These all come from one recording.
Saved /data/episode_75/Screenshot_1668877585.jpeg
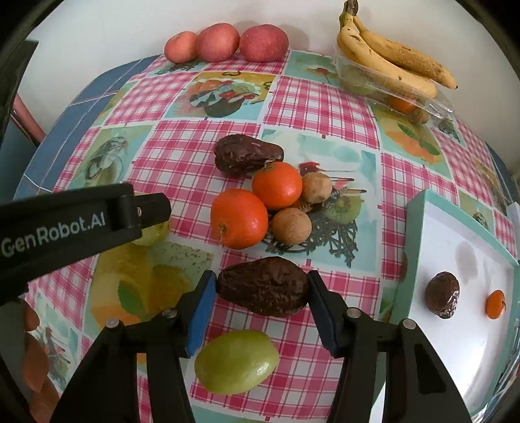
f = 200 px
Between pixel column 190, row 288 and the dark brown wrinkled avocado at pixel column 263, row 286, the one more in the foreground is the dark brown wrinkled avocado at pixel column 263, row 286.
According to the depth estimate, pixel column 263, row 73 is 9.0 inches from the camera.
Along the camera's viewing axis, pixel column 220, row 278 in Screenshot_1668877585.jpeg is 4.4 inches out.
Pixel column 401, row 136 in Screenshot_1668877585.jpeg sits 7.1 inches from the camera.
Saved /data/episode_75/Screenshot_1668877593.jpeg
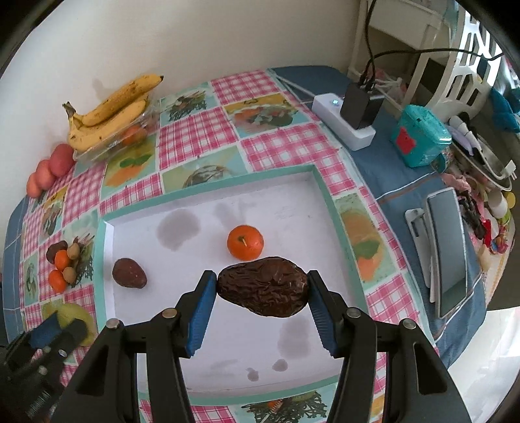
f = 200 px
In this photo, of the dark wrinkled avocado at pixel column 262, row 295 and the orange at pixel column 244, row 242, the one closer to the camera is the dark wrinkled avocado.
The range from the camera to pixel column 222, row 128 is 11.2 inches.
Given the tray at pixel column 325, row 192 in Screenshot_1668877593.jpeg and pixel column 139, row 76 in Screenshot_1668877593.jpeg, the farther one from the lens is pixel column 139, row 76 in Screenshot_1668877593.jpeg.
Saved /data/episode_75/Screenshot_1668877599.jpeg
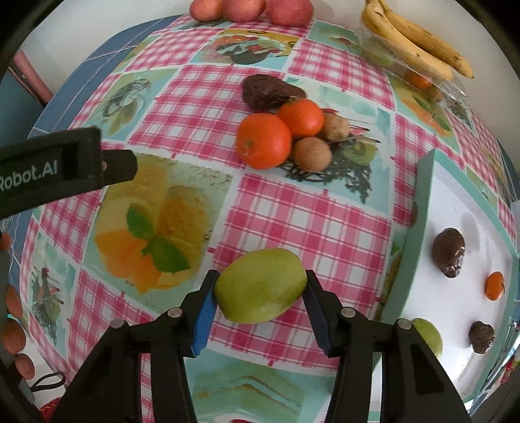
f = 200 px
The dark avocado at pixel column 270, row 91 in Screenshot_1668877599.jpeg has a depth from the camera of 5.2 inches.
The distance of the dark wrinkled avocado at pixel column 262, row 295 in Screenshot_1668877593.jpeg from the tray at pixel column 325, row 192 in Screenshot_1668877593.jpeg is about 6.0 inches.
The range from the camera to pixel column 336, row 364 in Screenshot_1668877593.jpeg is 6.4 inches.
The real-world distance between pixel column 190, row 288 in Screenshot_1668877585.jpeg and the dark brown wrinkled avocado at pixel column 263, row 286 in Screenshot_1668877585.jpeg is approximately 2.5 inches.
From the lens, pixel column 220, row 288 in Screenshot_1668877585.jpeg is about 4.4 inches away.
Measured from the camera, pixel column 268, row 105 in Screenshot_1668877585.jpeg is 7.6 inches away.
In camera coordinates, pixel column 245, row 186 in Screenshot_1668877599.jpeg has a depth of 5.6 inches.
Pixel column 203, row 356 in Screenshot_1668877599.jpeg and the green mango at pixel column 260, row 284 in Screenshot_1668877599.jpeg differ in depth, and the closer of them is the green mango at pixel column 260, row 284 in Screenshot_1668877599.jpeg.
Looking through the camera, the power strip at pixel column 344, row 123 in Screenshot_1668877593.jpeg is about 10.1 inches away.
